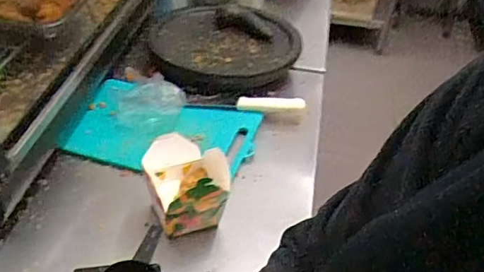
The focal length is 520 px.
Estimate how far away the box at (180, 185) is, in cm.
83.8
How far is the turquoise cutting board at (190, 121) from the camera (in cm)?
102.1
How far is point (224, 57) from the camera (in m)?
1.173
